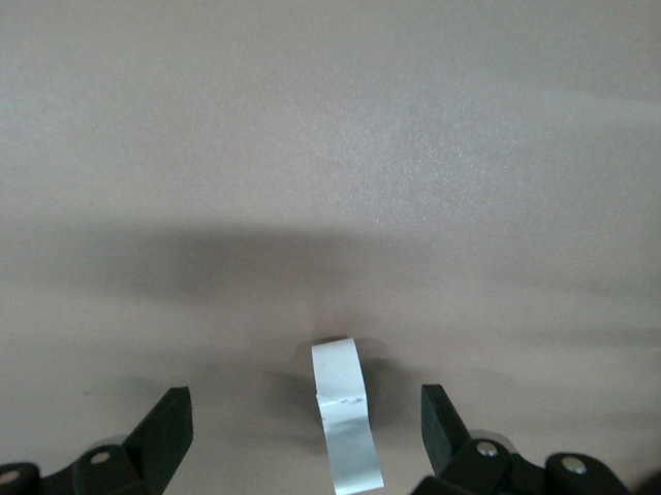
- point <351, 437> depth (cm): 15.2
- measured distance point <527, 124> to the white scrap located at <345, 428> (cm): 14.0
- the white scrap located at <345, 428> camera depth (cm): 15.2
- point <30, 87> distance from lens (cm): 15.8
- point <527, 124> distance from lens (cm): 15.9
